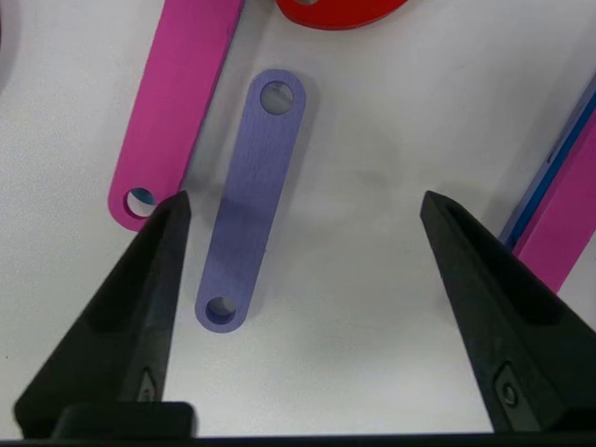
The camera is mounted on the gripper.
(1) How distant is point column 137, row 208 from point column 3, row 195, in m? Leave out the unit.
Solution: 0.044
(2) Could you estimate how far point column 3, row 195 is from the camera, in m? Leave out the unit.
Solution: 0.125
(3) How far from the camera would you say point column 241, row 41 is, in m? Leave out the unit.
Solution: 0.122
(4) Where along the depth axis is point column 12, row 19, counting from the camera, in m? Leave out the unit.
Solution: 0.114
